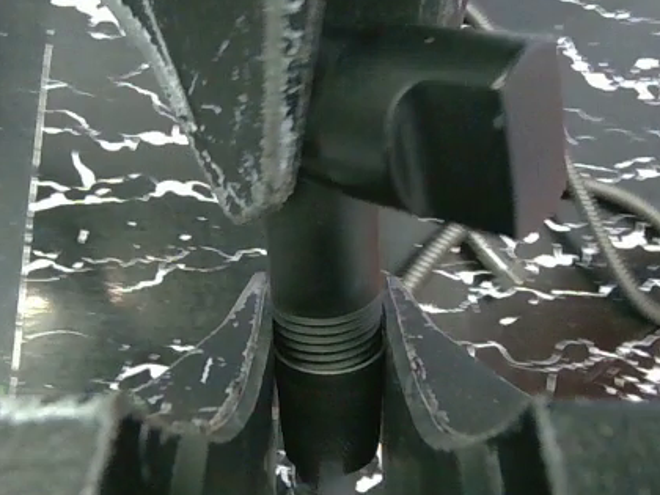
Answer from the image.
[request] Which is farther out, the spot at (76, 27) or the spot at (553, 234)? Answer in a sentence.
[reply] It's the spot at (553, 234).
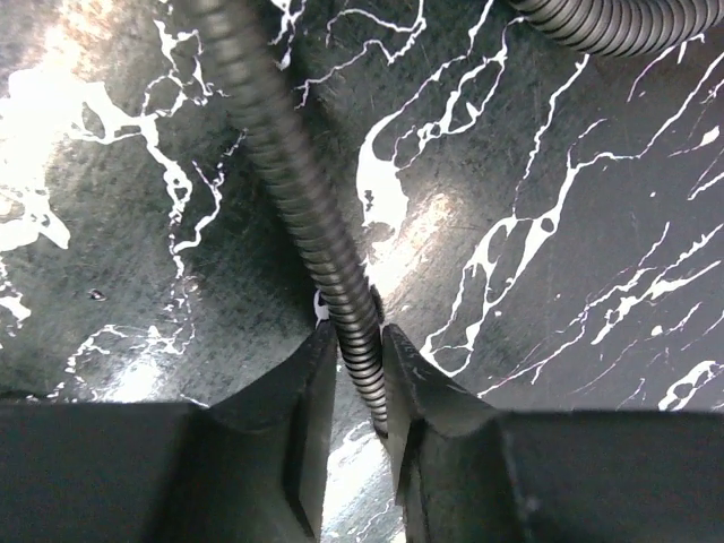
[request] Which is farther out, the spot at (350, 226) or the spot at (17, 172)? Answer in a sentence.
[reply] It's the spot at (350, 226).
